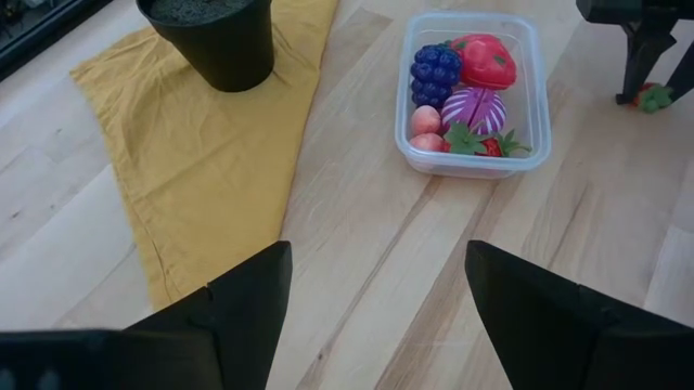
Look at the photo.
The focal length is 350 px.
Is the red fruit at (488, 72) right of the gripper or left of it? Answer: Right
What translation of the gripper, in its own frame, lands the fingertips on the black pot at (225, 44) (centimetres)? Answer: 12.3cm left, 7.8cm up, 24.4cm forward
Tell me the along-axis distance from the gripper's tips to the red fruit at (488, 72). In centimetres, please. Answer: 24.5cm
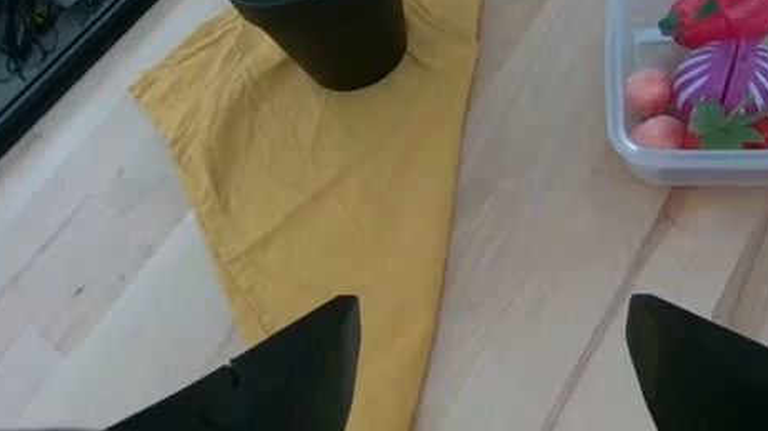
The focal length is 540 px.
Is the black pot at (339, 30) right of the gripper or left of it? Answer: Left
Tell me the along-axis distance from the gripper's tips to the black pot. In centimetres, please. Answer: 25.9cm
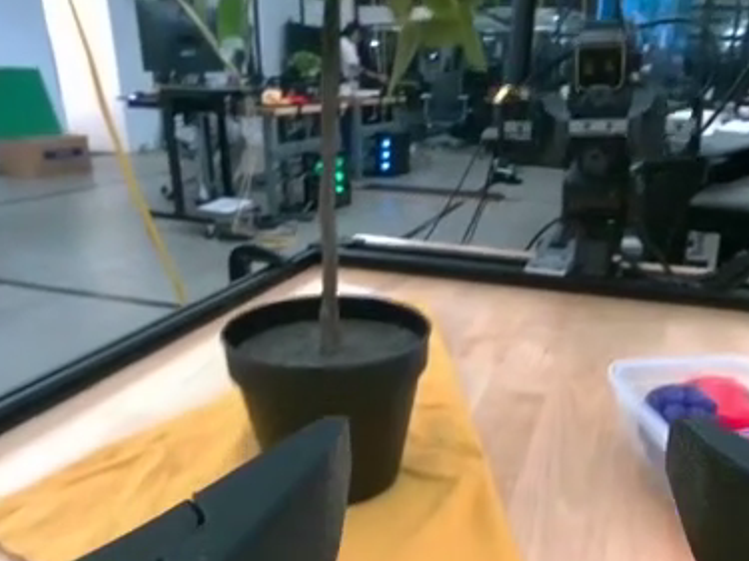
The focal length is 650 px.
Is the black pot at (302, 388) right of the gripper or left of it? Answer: Left
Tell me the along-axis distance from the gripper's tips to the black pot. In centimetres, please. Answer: 20.3cm
